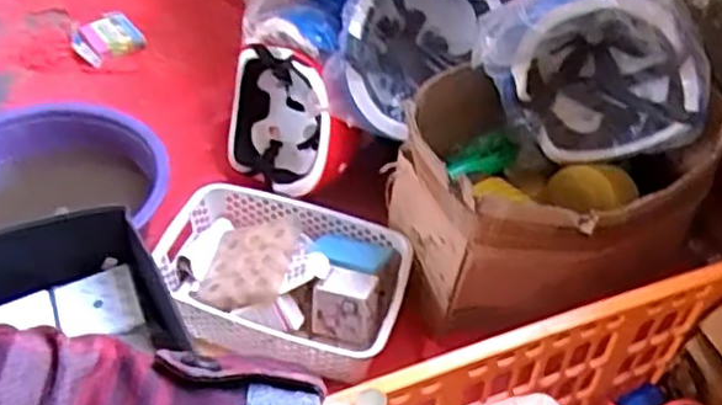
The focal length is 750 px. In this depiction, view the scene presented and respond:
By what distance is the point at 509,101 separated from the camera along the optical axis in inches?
34.34

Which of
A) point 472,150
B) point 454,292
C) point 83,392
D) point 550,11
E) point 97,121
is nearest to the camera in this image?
point 83,392

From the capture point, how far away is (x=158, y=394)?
30.6 centimetres

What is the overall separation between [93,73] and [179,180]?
0.275 m

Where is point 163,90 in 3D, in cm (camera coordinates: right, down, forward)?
(-33.5, -19.1, 131.2)

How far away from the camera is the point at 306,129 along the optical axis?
1135mm

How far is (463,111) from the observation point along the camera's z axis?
984 mm

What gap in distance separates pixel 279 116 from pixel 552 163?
1.426 feet

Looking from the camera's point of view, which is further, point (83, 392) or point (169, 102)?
point (169, 102)

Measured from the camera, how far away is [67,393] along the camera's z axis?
0.297 metres

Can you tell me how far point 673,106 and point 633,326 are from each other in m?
0.326

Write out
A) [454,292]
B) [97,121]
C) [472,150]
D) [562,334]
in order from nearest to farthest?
1. [562,334]
2. [454,292]
3. [472,150]
4. [97,121]

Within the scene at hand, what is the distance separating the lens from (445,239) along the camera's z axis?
85.2 cm

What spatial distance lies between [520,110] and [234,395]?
0.645 meters

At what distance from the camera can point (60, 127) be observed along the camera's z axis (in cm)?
107.4

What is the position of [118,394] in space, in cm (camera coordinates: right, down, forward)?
(-9.6, 7.7, 30.8)

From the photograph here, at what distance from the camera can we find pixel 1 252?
0.856 metres

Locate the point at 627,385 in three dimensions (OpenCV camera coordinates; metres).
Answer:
(0.283, 0.195, 0.776)

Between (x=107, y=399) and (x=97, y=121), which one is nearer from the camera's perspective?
(x=107, y=399)

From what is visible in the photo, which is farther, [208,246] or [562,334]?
[208,246]

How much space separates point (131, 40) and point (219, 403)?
1193 millimetres

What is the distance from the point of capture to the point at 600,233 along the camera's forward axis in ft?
2.552

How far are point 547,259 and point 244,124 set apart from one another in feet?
1.842
